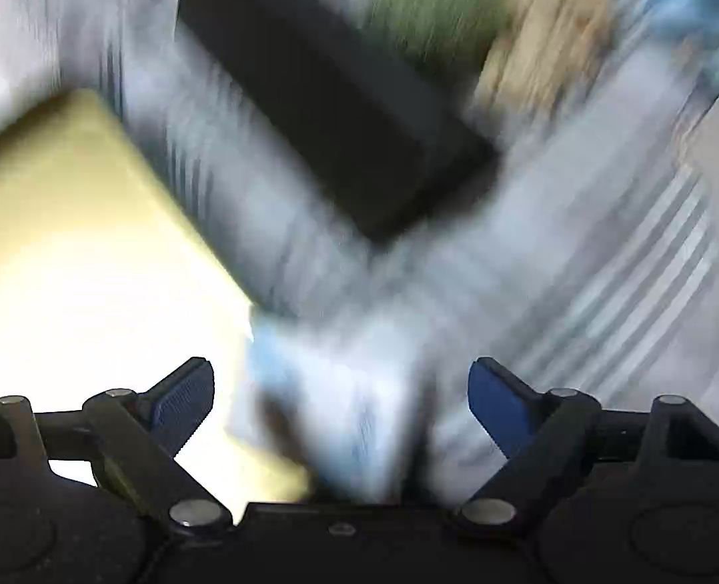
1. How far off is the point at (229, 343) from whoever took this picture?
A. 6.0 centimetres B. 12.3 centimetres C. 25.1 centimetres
C
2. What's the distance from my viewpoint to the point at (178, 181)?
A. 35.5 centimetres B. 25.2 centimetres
B
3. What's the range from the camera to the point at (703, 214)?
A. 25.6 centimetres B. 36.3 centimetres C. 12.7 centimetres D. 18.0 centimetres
D
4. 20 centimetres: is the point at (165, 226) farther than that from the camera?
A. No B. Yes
B
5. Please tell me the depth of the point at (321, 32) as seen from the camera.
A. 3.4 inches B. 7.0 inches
B
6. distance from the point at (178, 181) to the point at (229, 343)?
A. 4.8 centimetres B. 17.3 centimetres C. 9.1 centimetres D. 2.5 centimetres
C
